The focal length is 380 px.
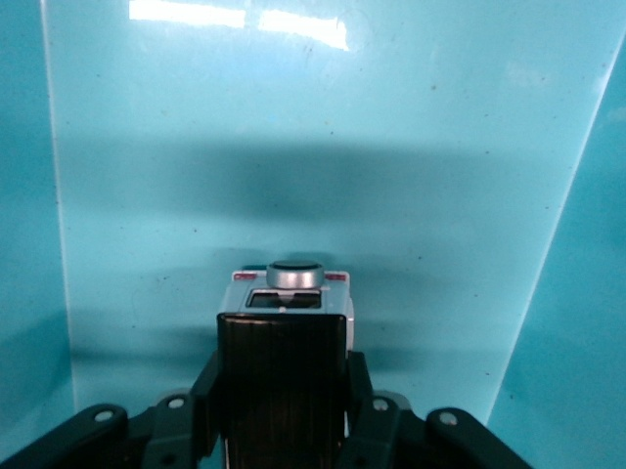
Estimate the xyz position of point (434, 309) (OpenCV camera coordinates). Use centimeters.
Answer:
(5.7, 3.5, 18.1)

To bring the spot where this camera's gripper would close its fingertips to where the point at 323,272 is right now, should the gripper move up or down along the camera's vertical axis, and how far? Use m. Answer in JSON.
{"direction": "up", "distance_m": 0.046}

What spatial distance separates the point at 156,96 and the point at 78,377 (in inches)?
5.41

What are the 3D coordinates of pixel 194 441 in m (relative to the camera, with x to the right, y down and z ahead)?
(-0.032, 0.053, 0.098)

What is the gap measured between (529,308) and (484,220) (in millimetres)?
54

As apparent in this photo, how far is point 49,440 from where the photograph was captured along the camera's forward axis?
9.9cm

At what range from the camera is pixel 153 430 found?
10.4cm

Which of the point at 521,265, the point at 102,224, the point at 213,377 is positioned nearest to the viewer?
the point at 213,377

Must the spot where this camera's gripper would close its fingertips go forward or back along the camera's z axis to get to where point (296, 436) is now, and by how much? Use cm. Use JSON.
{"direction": "back", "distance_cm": 3.2}

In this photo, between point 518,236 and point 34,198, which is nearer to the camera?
point 34,198

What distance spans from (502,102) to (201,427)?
6.44 inches

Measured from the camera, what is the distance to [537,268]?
17.9 centimetres

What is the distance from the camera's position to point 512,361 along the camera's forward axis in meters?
0.194

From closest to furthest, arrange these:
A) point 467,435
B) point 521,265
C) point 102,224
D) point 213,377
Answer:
1. point 467,435
2. point 213,377
3. point 102,224
4. point 521,265

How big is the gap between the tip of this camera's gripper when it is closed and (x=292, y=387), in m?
0.038

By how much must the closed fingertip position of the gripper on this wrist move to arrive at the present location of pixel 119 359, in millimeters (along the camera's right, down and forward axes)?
(-82, -1, 14)

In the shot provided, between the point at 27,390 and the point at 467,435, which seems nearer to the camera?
the point at 467,435

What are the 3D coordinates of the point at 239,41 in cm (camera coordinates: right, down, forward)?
(-2.8, -7.1, 13.8)

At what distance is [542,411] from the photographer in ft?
0.565

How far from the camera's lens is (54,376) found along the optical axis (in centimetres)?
16.5

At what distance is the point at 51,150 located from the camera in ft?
0.474

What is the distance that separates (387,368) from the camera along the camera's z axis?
19.1 centimetres

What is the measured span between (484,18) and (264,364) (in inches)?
5.89

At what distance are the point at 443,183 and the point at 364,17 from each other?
0.072 m

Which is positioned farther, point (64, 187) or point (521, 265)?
point (521, 265)

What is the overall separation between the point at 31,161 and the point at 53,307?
0.205 feet

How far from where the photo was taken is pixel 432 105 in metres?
0.150
